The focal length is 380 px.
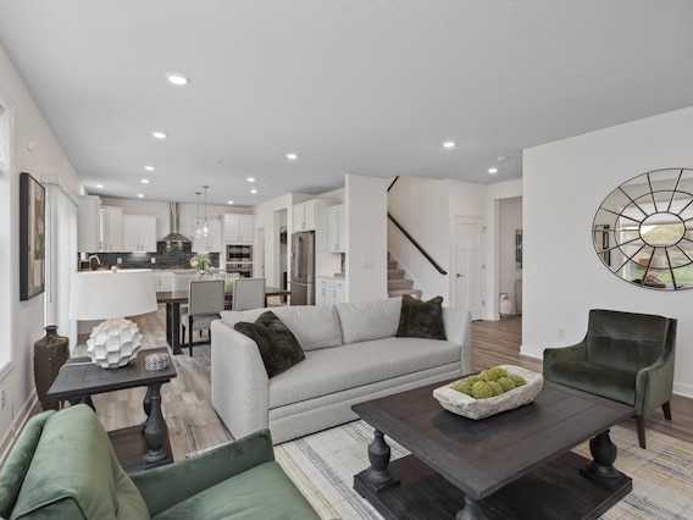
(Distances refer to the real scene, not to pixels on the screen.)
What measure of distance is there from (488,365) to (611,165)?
7.97 ft

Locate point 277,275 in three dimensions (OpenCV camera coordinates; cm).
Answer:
(-162, 36, 880)

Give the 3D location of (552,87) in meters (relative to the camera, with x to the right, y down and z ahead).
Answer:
(1.59, -1.34, 2.94)

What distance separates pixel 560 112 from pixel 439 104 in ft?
3.82

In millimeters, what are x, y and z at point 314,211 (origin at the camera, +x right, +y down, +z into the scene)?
(-600, -888, 6934)

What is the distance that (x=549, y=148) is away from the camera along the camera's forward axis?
14.4 ft

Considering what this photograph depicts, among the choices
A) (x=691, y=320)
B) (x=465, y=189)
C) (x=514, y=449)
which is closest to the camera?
(x=514, y=449)

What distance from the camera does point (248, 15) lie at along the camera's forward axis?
207 cm

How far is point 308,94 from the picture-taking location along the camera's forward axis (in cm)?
308

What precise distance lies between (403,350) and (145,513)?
7.72 ft

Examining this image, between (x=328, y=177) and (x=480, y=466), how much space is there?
530 centimetres

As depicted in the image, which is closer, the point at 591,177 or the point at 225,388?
the point at 225,388

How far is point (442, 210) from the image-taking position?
665 cm

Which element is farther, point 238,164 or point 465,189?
point 465,189

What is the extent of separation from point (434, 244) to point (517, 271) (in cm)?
240

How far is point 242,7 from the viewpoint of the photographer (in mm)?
2008

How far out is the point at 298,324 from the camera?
125 inches

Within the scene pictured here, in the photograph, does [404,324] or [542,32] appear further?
[404,324]

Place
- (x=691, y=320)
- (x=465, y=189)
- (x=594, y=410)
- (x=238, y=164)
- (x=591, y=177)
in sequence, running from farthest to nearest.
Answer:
(x=465, y=189)
(x=238, y=164)
(x=591, y=177)
(x=691, y=320)
(x=594, y=410)

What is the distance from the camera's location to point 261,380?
2407 mm

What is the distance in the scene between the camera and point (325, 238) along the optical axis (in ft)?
22.4

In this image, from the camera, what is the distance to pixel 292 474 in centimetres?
219

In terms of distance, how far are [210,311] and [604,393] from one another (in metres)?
4.10
